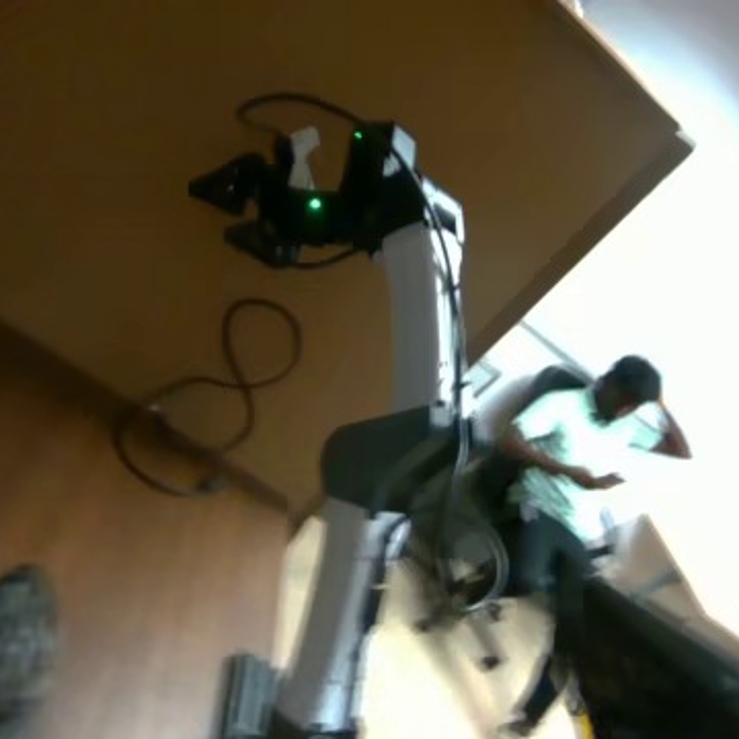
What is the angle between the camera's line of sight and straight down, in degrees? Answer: 71 deg
